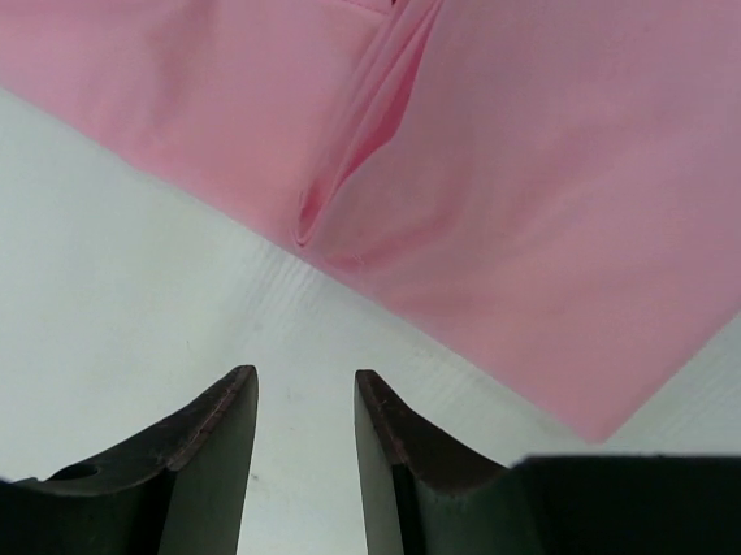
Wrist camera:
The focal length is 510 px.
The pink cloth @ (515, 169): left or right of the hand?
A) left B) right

B

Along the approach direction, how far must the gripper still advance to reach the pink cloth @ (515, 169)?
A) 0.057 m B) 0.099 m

B

